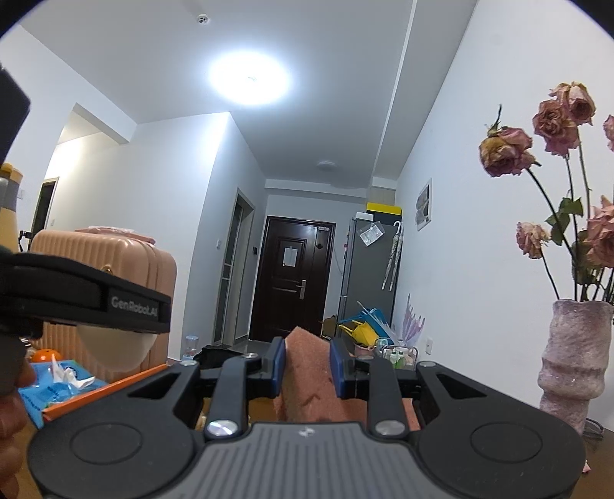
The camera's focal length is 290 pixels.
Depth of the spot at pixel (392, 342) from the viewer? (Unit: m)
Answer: roughly 2.090 m
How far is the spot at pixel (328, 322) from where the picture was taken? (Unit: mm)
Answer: roughly 4116 mm
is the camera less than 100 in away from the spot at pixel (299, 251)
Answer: no
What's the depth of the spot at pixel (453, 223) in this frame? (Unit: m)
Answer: roughly 1.471 m
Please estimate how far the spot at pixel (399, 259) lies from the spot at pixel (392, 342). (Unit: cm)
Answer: roughly 106.8 cm
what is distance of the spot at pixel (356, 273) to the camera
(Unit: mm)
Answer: roughly 2898 mm
